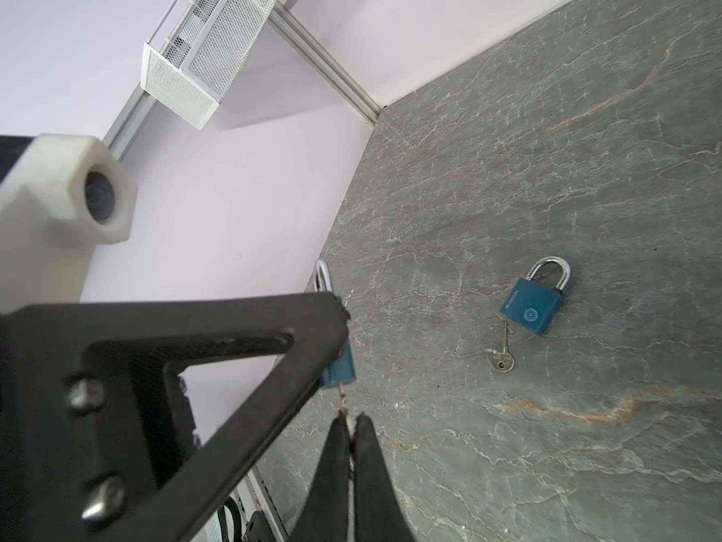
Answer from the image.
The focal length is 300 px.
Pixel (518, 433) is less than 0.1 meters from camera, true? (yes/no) No.
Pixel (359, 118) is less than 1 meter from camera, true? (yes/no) Yes.
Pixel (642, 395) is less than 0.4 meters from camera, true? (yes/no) Yes.
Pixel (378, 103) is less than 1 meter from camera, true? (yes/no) Yes.
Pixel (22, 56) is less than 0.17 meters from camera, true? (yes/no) No.
